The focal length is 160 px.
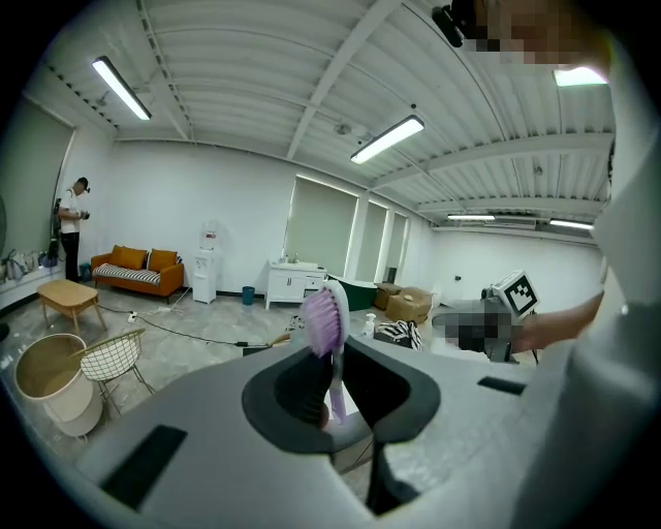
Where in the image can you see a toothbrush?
(326, 322)

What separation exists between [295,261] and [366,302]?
5.488 feet

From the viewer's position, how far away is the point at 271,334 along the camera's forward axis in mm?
1813

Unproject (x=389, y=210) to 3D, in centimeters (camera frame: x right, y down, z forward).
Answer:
(151.7, -140.4, 389.2)

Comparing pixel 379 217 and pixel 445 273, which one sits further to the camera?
pixel 445 273

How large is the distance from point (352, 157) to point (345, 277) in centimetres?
246.0

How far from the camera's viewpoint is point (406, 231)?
4307mm

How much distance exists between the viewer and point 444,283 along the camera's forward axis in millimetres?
4395

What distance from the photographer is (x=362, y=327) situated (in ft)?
8.03

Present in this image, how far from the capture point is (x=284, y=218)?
280.7 cm

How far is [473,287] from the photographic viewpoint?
3594mm

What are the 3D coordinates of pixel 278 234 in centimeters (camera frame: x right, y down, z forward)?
(-101.5, -54.2, 279.5)

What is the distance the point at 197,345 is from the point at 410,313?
123.84 inches

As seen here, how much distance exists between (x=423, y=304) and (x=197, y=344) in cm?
356.6

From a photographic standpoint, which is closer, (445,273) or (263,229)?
(263,229)

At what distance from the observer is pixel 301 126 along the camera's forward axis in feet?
5.22

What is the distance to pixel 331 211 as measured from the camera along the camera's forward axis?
10.637 feet
